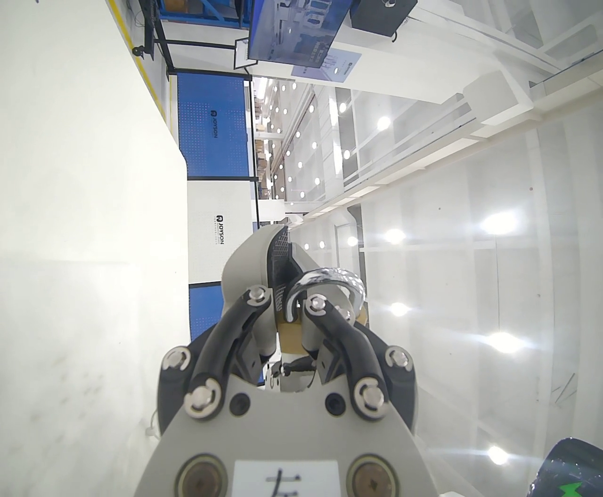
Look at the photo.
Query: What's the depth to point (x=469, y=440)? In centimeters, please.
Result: About 554.3 cm.
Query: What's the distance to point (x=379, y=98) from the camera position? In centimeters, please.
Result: The camera is 583.3 cm from point (x=379, y=98).
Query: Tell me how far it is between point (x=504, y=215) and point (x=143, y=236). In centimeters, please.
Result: Estimated: 582.2 cm.
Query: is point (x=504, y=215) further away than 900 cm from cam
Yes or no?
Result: No.
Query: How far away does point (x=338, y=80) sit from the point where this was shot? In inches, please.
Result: About 129.9 in from the camera.
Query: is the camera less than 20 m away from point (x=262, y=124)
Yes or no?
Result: Yes.
